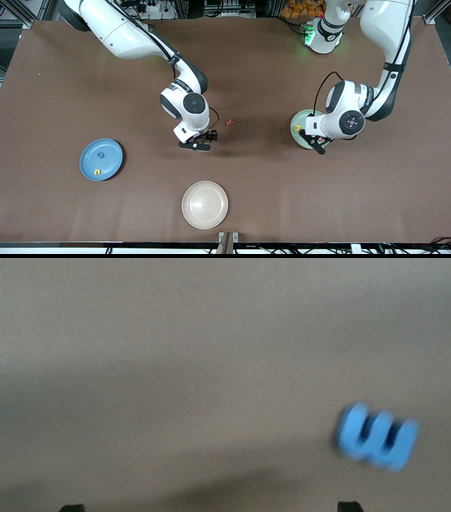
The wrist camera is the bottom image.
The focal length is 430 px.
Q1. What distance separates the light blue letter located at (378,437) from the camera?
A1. About 21.2 cm

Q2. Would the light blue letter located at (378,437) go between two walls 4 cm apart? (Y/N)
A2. Y

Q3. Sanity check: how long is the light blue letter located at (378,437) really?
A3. About 4.0 cm

